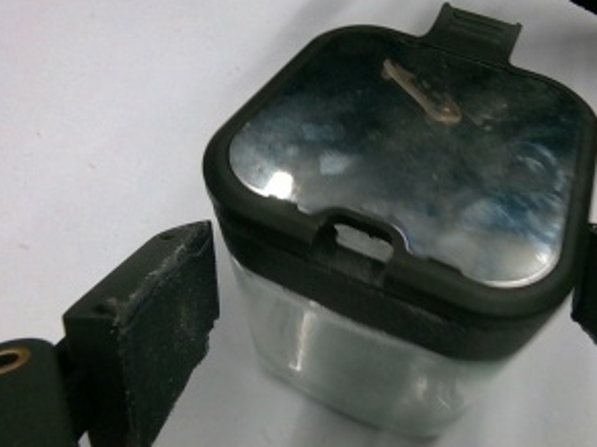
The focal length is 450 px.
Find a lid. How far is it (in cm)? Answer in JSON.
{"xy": [403, 140], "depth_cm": 10.0}
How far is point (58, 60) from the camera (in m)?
0.248
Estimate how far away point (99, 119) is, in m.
0.221
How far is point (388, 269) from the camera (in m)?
0.078
